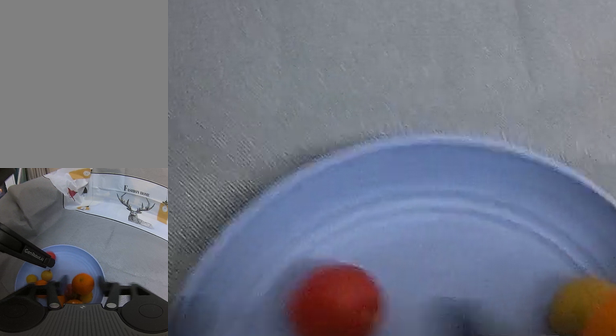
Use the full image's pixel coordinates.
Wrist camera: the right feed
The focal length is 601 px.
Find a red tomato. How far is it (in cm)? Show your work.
Pixel: (334, 309)
Opposite edges: (287, 309), (381, 309)
Apparent span = 381 − 287 = 94 px
Physical span ≈ 3.0 cm
Distance = focal length × physical span ÷ apparent span = 601 × 3.0 ÷ 94 = 19.2 cm
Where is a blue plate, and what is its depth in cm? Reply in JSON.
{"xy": [421, 183], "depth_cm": 21.2}
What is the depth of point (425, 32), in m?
0.262
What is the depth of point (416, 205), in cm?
21.3
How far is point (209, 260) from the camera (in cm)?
18.5
